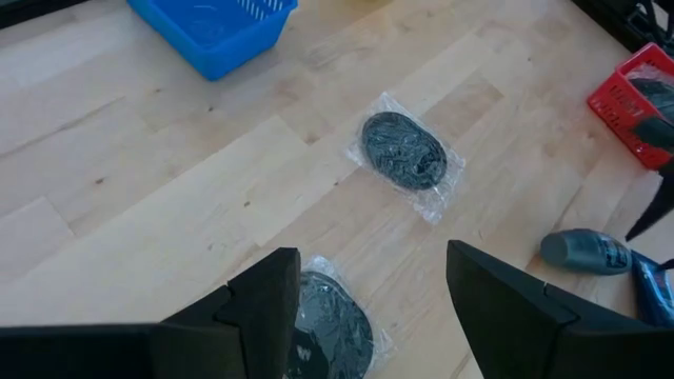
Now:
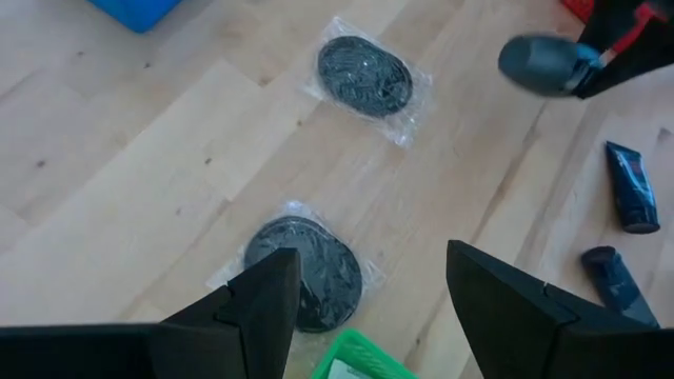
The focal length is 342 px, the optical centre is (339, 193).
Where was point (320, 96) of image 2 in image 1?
[360, 162]
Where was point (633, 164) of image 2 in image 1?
[657, 278]
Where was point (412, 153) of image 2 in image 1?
[438, 229]
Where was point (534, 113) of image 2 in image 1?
[560, 208]
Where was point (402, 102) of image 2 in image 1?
[435, 180]
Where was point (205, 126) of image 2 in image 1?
[251, 172]
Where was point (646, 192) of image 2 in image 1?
[670, 309]
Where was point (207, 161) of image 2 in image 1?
[246, 204]
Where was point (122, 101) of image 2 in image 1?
[182, 137]
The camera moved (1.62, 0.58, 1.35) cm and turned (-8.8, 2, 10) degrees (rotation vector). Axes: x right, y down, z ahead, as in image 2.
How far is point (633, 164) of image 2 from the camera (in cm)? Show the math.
In image 1: (657, 278)
Lens distortion: small
Without the rotation = (657, 278) rotated by (8.8, -2, -10) degrees = (636, 170)
Shift in y = 170 - 164 = 6 px, too small to triangulate
Estimated depth ≈ 36.7 cm
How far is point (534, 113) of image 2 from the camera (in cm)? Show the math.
In image 1: (560, 208)
Lens distortion: small
Without the rotation = (560, 208) rotated by (8.8, -2, -10) degrees = (541, 118)
Shift in x = 541 - 534 = 7 px, too small to triangulate
Estimated depth ≈ 37.2 cm
